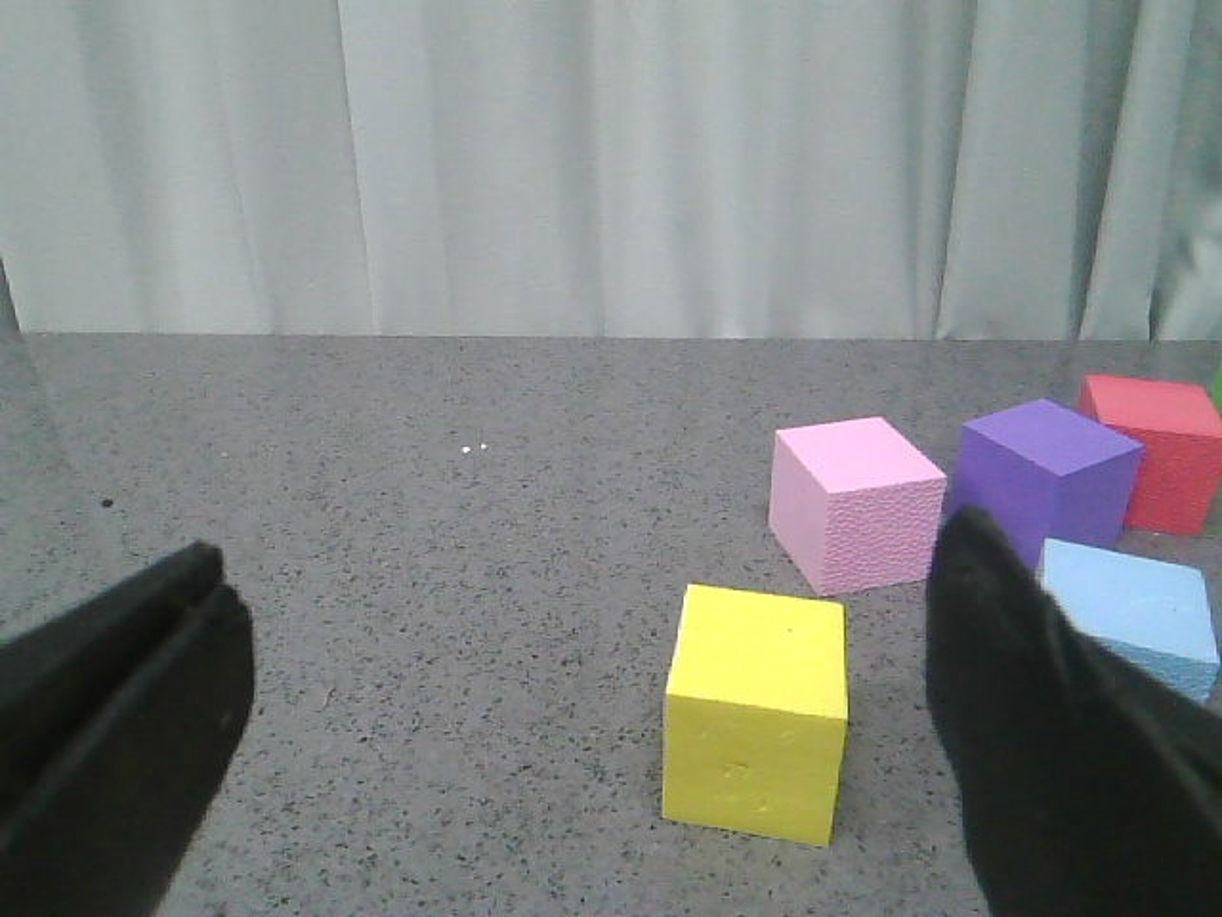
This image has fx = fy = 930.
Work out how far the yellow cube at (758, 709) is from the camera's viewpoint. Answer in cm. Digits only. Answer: 31.2
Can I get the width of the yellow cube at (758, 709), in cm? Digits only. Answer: 5.9
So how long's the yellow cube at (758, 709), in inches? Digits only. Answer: 3.3
